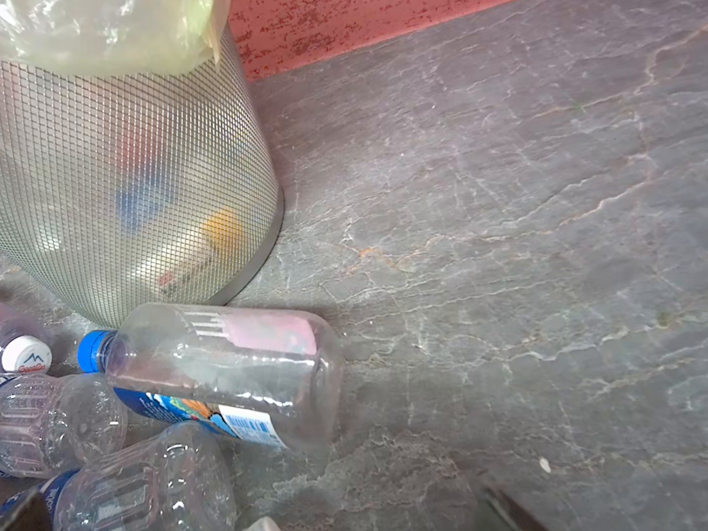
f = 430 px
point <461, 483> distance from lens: 23.0 cm
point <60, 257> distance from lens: 23.8 cm
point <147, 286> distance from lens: 27.8 cm
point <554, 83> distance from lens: 40.1 cm
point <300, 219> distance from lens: 36.7 cm
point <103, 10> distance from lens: 14.6 cm
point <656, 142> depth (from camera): 34.1 cm
